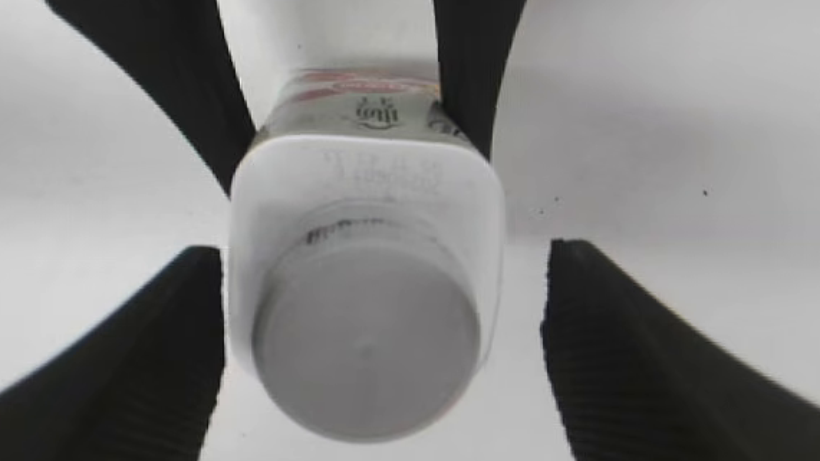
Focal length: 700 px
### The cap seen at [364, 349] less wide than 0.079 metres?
yes

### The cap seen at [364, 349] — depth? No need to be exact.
11 centimetres

